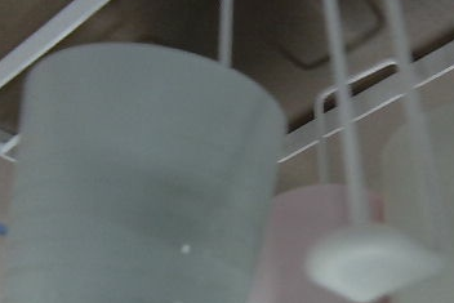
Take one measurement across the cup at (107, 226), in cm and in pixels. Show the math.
Actual size ≈ 6.5 cm
Edges: (10, 216), (260, 244)
Size in the image = √((260 − 10)² + (244 − 216)²) = 252 px
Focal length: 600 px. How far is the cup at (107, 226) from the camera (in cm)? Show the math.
Distance = focal length × actual size ÷ size in the image = 600 × 6.5 ÷ 252 = 15.5 cm
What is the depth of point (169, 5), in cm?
23.8
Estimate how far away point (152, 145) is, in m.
0.146
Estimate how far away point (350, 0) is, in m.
0.249
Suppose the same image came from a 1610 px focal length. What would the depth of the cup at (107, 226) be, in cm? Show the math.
Distance = focal length × actual size ÷ size in the image = 1610 × 6.5 ÷ 252 = 41.5 cm
